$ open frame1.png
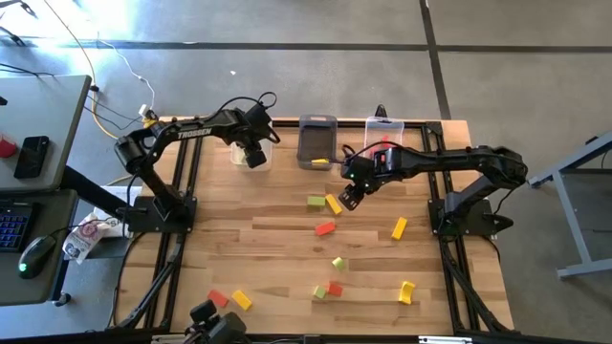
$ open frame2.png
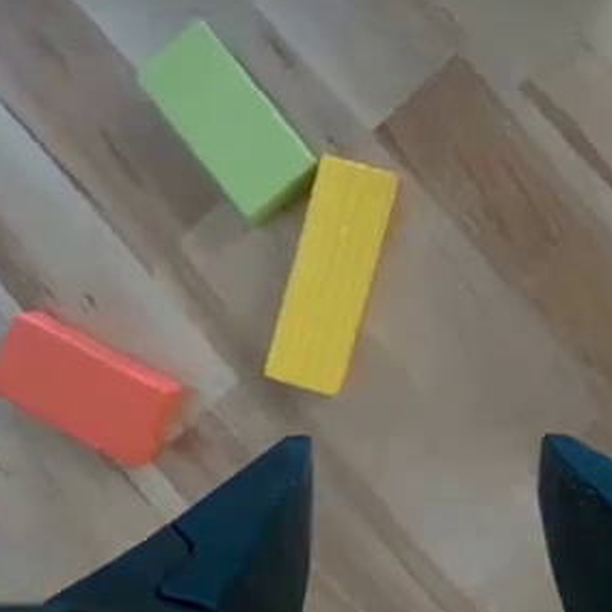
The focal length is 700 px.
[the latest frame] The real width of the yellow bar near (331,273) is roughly 3 centimetres.
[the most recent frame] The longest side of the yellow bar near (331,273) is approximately 7 centimetres.
